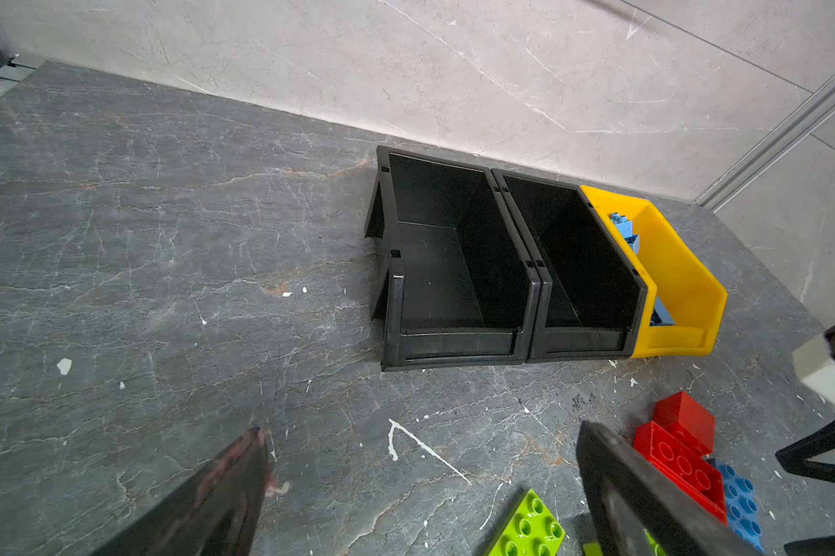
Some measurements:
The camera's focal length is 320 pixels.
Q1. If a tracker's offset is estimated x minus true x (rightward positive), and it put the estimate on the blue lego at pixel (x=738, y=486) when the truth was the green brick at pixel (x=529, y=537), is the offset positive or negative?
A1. positive

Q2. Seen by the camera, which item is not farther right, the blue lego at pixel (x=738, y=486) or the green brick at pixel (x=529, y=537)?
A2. the green brick

